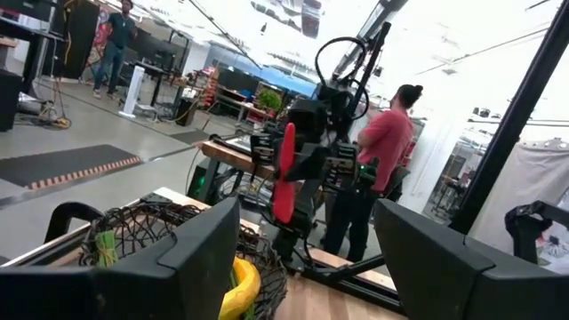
[request] Need to know the nearer one: the spot at (149, 175) or the spot at (361, 280).
[reply] the spot at (361, 280)
[request] Say the depth of the spot at (386, 222). Report lengths in feet.
[reply] about 0.3 ft
[request] The spot at (28, 23) is how far from the camera? Report lengths in feet.
[reply] about 10.7 ft
[request] Between the spot at (55, 113) and the spot at (56, 188), which is at greater depth?
[reply] the spot at (55, 113)
